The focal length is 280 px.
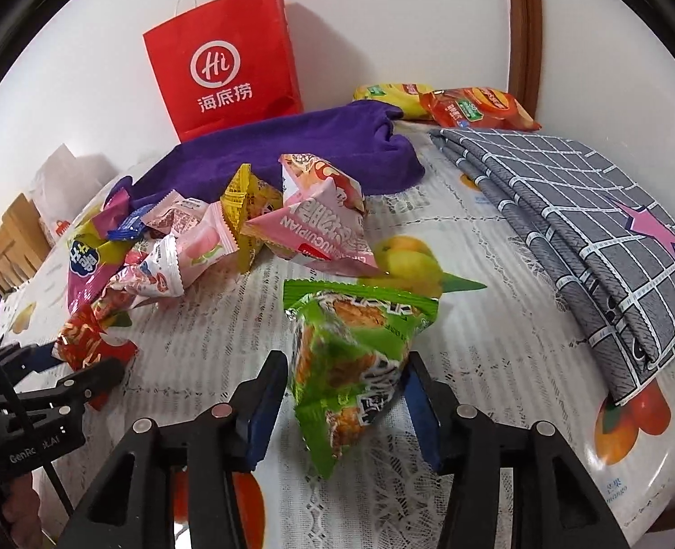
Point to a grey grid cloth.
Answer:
(587, 205)

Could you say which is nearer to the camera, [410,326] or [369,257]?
[410,326]

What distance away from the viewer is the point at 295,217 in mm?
130

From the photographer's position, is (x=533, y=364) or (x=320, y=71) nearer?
(x=533, y=364)

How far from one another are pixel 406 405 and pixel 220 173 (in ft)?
1.09

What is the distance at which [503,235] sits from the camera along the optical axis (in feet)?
0.60

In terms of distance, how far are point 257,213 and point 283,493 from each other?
6.38 inches

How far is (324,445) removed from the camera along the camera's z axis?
9.1 centimetres

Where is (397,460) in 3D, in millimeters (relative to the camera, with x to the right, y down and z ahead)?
(25, 77, 95)

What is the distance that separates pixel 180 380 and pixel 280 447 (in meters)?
0.07

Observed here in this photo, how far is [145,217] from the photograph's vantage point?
0.19m

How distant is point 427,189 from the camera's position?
235 mm

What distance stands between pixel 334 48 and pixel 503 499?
63.0cm

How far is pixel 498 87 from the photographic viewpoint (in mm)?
445

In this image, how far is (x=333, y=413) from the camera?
0.310ft

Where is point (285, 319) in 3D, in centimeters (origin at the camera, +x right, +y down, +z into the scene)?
(-2.9, 2.5, 15.2)

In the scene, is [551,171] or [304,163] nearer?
[304,163]

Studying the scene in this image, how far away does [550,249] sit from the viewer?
0.15 m
